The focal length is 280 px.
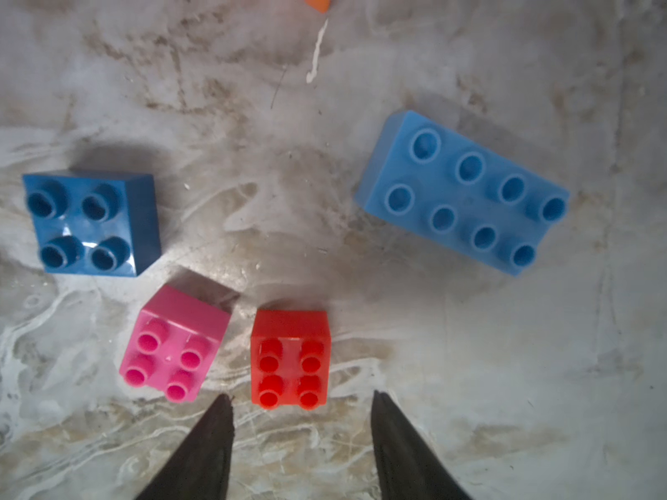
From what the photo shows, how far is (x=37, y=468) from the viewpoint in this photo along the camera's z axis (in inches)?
5.39

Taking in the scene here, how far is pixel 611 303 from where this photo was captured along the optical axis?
146 mm

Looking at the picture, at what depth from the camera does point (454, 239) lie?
0.105 metres

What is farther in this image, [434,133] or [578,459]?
[578,459]

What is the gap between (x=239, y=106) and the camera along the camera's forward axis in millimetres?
97

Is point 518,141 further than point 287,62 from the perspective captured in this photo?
Yes

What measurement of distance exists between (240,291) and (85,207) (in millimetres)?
62

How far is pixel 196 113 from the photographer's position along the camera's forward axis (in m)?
0.096

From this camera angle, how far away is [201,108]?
0.096m

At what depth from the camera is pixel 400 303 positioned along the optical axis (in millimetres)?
132

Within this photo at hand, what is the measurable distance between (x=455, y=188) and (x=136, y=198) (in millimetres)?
108

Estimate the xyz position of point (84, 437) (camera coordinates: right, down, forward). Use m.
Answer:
(-0.130, 0.091, 0.134)

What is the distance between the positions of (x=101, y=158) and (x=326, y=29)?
92mm

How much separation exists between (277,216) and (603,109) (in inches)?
5.03

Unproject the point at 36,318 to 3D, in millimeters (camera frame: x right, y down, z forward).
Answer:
(-132, 29, 111)

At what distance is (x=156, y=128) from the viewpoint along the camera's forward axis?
9.5 cm

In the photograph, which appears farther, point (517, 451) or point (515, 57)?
point (517, 451)

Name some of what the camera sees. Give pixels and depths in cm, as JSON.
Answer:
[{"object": "small red brick", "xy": [291, 359], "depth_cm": 11.1}, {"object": "pink brick", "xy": [174, 342], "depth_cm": 10.3}, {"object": "long light-blue brick", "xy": [462, 192], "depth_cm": 9.9}, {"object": "small blue brick", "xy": [90, 223], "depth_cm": 8.5}]
